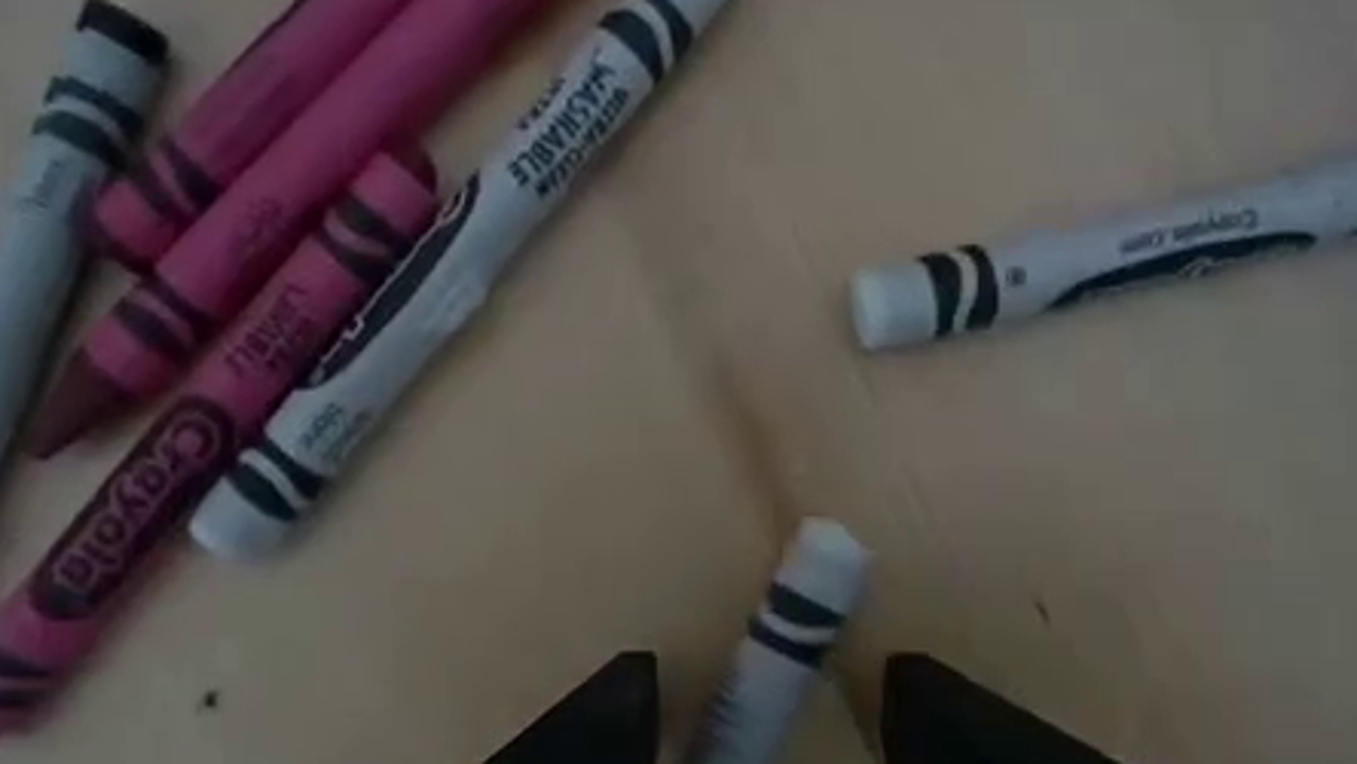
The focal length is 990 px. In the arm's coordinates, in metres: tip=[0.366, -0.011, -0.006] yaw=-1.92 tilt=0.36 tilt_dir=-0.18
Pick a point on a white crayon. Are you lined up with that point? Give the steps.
White crayon: pixel (823, 566)
Spot straight below the gripper: (782, 704)
Error right in the picture ~ 0.005 m
Error up in the picture ~ 0.016 m
Picture right, in the arm's axes = (cos(yaw), sin(yaw)) = (cos(-1.92), sin(-1.92)) = (-0.342, -0.940)
Picture up, in the arm's axes = (-sin(yaw), cos(yaw)) = (0.940, -0.342)
Move = error right * picture right + error up * picture up = 0.005 * (-0.342, -0.940) + 0.016 * (0.940, -0.342) = (0.013, -0.010) m
New position = tip + move = (0.366, -0.011) + (0.013, -0.010) = (0.379, -0.021) m
Distance to move = sqrt(0.013**2 + (-0.010)**2) = 0.016 m
Lined up (within 0.02 m)? 0.016 < 0.02, so yes
